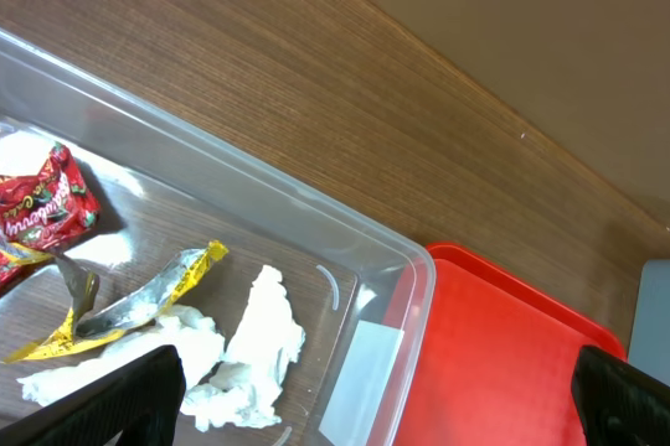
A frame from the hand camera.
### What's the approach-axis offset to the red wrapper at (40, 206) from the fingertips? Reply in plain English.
For the fingertips to be even with the red wrapper at (40, 206), the arm must advance 14.4 centimeters.

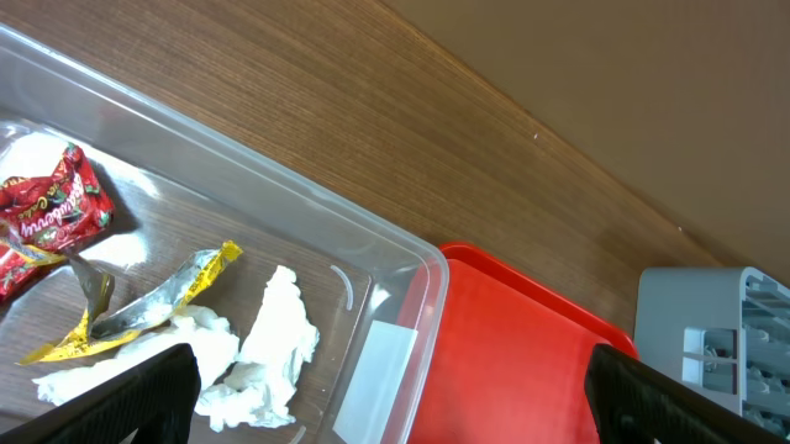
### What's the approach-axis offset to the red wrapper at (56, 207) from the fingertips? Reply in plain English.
For the fingertips to be even with the red wrapper at (56, 207), the arm must advance 14.3 centimeters.

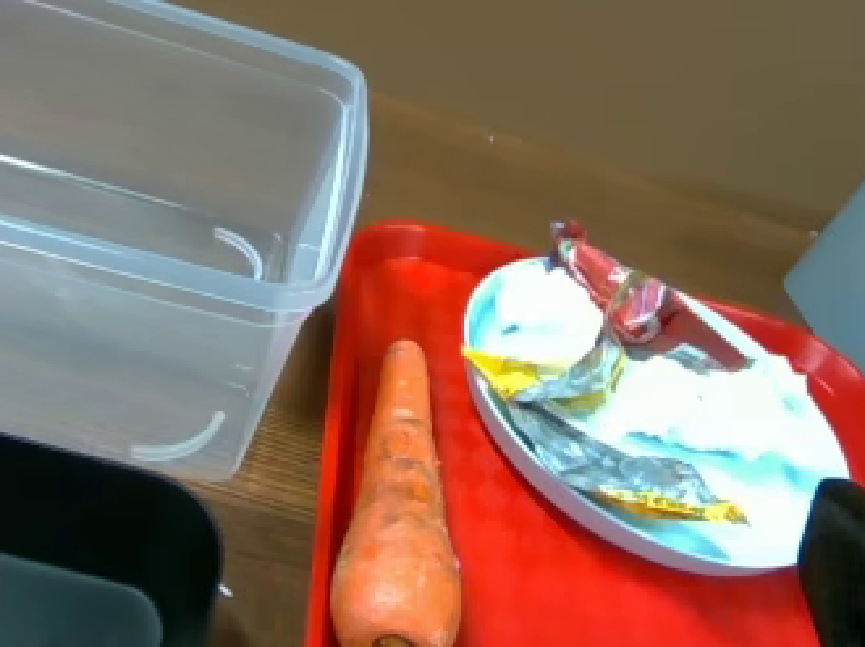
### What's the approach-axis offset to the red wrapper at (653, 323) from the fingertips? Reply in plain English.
For the fingertips to be even with the red wrapper at (653, 323), the arm must advance 25.5 centimeters.

